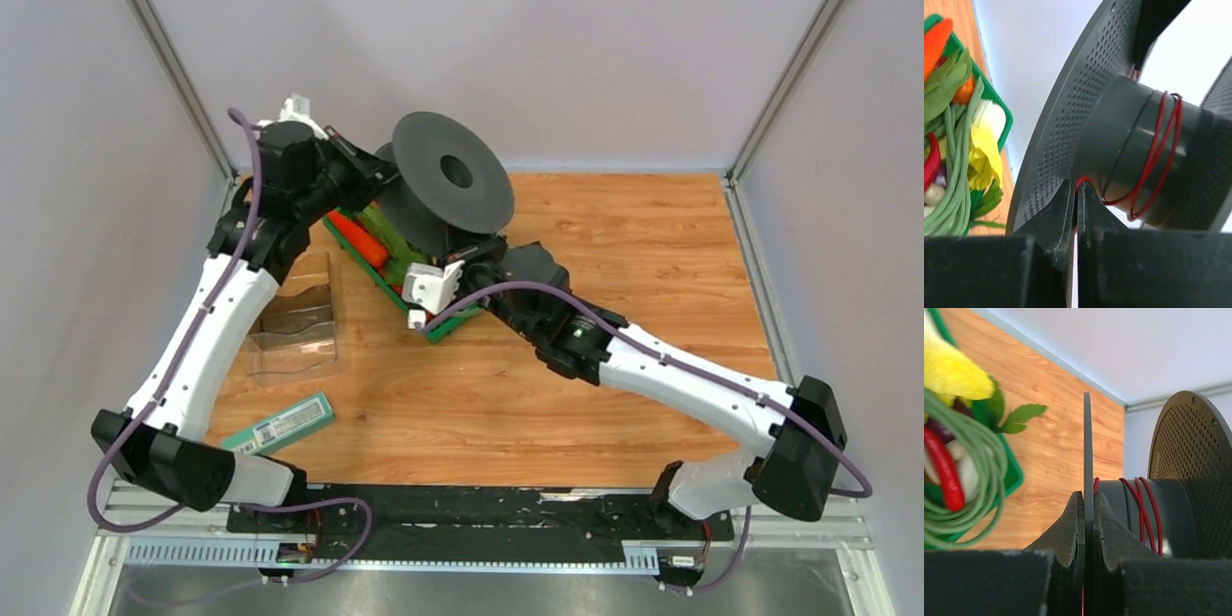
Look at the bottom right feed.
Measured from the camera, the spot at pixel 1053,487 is 0.658 metres away.
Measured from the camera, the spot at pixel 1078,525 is 0.096 metres away.
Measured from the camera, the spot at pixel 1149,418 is 0.957 metres away.
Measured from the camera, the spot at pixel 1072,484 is 0.712 metres away.
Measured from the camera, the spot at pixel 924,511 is 0.413 metres away.
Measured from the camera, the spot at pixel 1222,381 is 0.796 metres away.
